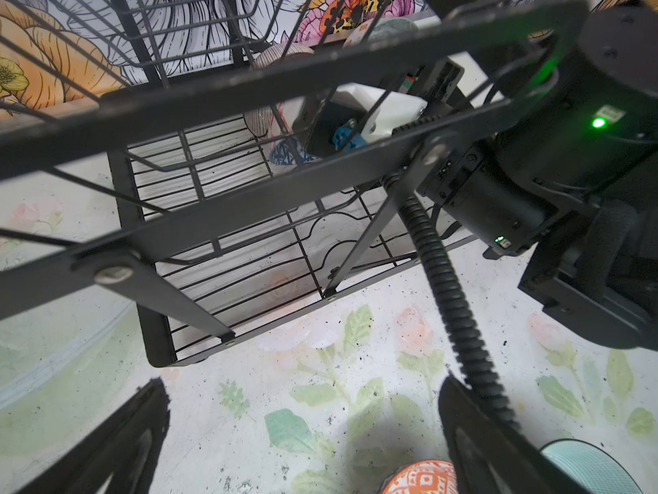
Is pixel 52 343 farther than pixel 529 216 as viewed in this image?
Yes

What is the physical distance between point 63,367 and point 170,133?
0.32m

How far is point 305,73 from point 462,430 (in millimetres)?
103

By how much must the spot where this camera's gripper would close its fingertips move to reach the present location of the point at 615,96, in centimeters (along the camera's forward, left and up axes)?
(1.8, -11.7, 10.1)

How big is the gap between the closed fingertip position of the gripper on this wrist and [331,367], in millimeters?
209

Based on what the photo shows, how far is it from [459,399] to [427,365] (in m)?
0.24

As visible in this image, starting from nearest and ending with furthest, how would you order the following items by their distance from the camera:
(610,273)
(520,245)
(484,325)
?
(610,273) → (520,245) → (484,325)

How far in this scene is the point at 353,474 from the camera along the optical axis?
0.27m

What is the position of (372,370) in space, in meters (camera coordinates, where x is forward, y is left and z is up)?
(0.299, -0.043, -0.120)

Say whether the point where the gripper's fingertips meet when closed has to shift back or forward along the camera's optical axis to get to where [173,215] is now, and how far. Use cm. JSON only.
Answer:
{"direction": "back", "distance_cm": 2.4}

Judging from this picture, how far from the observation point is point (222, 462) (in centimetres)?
25.0

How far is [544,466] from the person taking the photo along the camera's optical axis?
0.222ft

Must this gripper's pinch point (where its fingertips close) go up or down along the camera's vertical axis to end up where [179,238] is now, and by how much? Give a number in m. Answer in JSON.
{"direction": "up", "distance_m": 0.050}

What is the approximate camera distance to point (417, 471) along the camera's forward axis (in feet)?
0.76

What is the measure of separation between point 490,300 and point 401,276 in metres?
0.11

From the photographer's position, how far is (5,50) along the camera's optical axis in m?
0.28

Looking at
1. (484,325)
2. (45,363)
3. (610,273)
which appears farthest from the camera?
(484,325)

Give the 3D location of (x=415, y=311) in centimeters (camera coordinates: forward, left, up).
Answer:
(32.9, -9.7, -6.8)

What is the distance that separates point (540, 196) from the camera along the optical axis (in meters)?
0.16

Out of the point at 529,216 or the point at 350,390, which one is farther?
the point at 350,390

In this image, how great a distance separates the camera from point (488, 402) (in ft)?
0.28

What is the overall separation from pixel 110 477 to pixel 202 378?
0.22m

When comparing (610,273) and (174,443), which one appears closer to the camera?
(610,273)

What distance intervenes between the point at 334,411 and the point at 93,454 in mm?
253

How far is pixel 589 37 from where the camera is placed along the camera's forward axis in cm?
11.9

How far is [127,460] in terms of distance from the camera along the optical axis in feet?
0.23

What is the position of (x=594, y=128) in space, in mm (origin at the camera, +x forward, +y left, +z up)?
(123, -108, 46)
